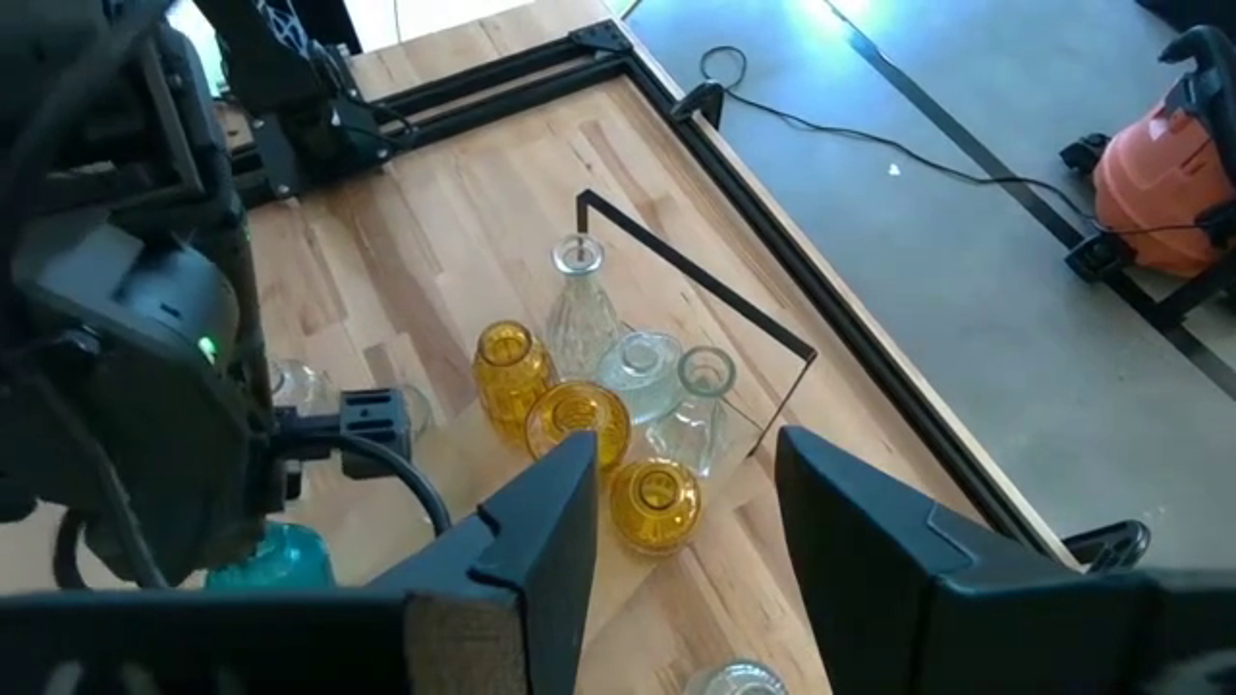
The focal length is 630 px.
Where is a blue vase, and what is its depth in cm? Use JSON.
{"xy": [290, 562], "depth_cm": 35.1}
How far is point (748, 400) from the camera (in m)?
0.578
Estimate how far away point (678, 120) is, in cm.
72.2
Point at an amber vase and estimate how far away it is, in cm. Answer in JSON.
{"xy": [512, 365], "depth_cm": 42.3}
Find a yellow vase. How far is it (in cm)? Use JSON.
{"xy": [653, 491], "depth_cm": 39.3}
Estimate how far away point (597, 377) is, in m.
0.458
